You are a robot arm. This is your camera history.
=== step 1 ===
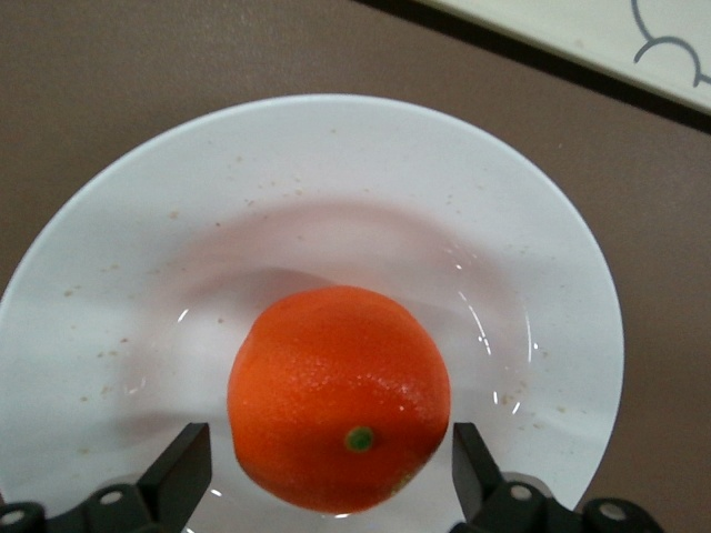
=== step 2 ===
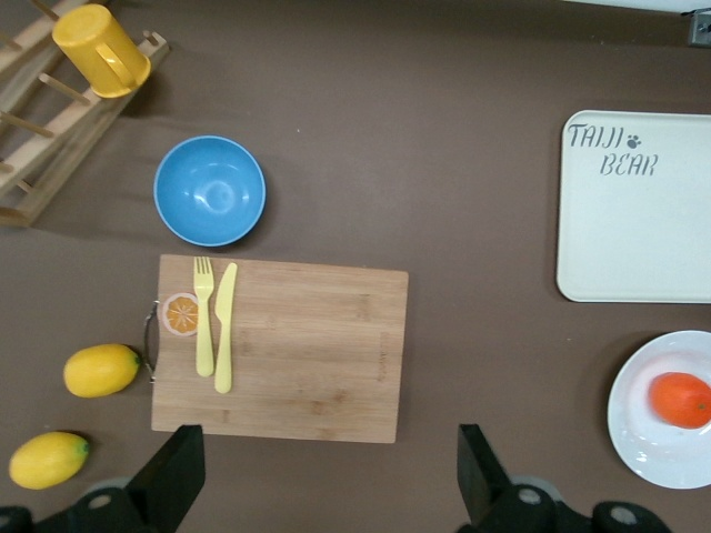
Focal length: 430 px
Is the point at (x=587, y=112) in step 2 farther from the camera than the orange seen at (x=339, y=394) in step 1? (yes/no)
Yes

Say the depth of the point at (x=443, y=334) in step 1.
185 mm

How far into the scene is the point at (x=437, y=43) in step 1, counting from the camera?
158 mm

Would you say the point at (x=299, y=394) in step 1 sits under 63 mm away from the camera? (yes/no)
No

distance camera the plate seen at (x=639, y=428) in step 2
618 mm

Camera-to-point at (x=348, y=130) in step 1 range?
131 mm

